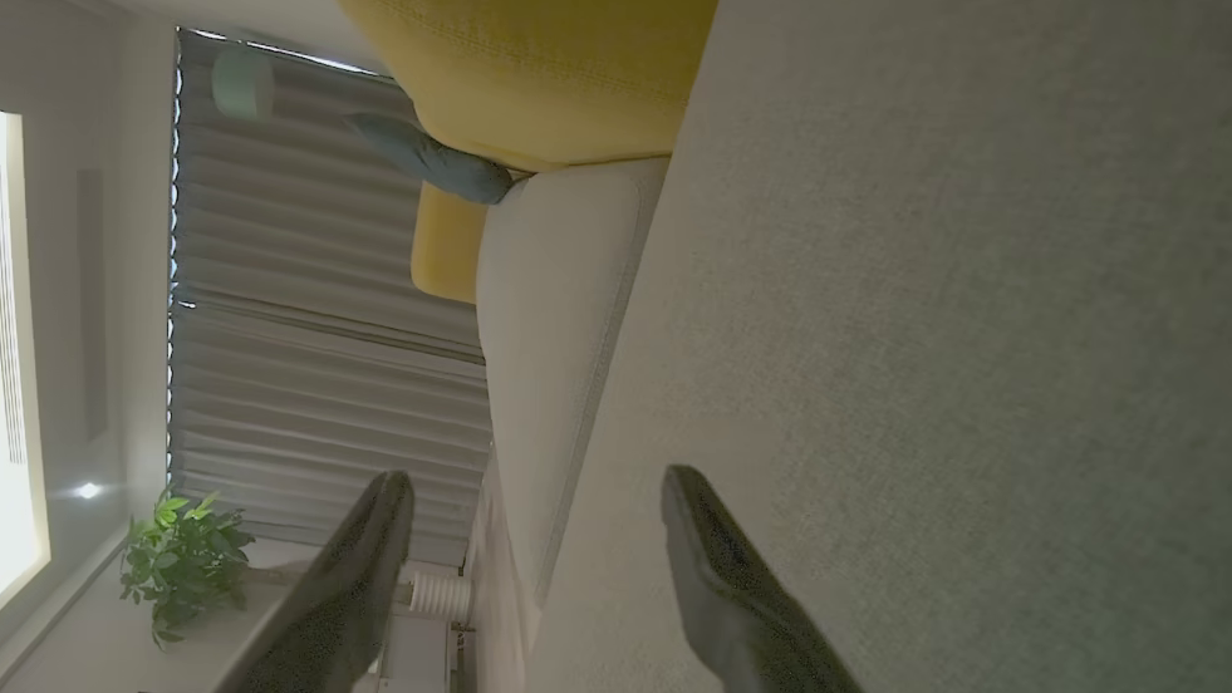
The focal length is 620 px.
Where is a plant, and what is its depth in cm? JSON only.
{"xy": [183, 559], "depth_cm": 334.3}
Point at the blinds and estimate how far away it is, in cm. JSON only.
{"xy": [315, 365], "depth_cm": 396.2}
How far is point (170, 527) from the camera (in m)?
3.462
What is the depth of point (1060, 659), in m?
0.125
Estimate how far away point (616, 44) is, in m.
0.502
